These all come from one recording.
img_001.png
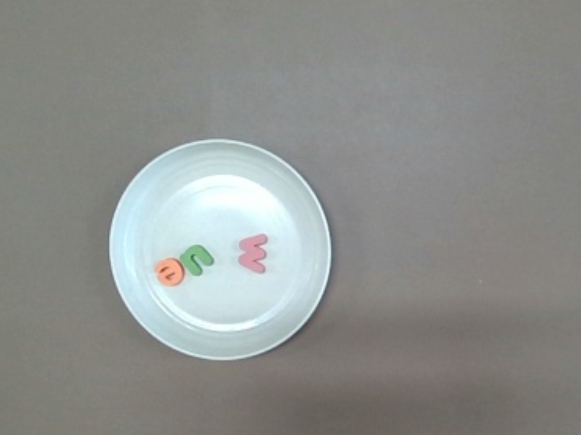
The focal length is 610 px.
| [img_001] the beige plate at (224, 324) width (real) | 7.9 inches |
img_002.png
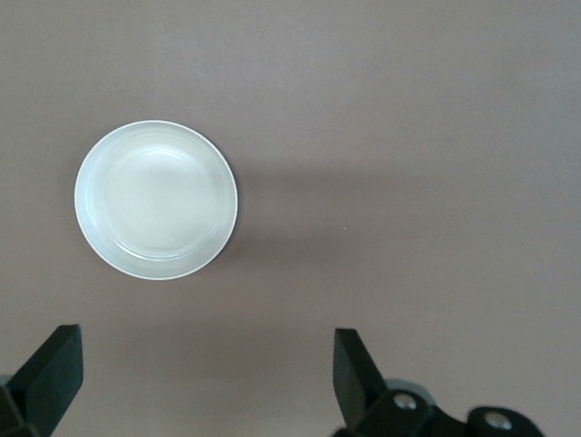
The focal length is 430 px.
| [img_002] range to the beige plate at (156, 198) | 21.4 inches |
